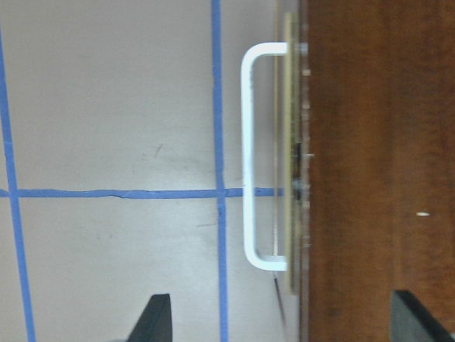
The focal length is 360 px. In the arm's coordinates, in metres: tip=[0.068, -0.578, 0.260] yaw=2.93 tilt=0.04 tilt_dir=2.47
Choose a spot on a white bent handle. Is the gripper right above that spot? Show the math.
White bent handle: pixel (266, 262)
Going straight down, the gripper lands at: (254, 189)
Error right in the image ≈ 0.004 m
Error up in the image ≈ -0.038 m
Image right, in the arm's axes = (cos(yaw), sin(yaw)) = (cos(2.93), sin(2.93)) = (-0.978, 0.210)
Image up, in the arm's axes = (-sin(yaw), cos(yaw)) = (-0.210, -0.978)
Move = error right * image right + error up * image up = 0.004 * (-0.978, 0.210) + (-0.038) * (-0.210, -0.978) = (0.004, 0.038) m
Goal = tip + move = (0.068, -0.578) + (0.004, 0.038) = (0.072, -0.540) m
Distance to move = sqrt(0.004^2 + 0.038^2) = 0.038 m
Lined up (within 0.02 m)? 0.038 >= 0.02, so no
